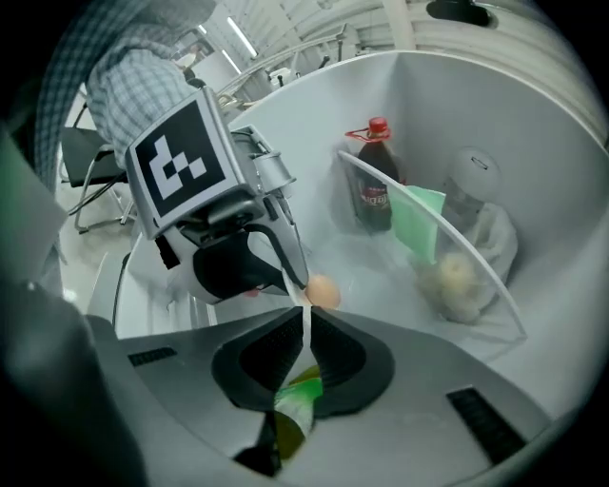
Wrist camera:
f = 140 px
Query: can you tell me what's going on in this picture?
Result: a gripper with a black and white marker on it is reaching into a white container that holds a bottle of dark drink, a clear divider and a plastic bag, while a person in a checked shirt is off to the left.
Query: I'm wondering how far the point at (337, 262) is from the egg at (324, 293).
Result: About 0.301 m.
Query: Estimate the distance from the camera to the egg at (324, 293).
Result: About 0.166 m.
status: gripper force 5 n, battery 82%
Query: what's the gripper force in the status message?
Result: the gripper force is 5 n.
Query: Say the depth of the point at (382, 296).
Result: About 0.364 m.
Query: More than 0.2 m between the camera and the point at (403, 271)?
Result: Yes.
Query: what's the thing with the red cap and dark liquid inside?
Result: a bottle of dark soda
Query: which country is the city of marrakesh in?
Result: marrakesh is in morocco.
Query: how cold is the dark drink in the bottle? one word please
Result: unknown
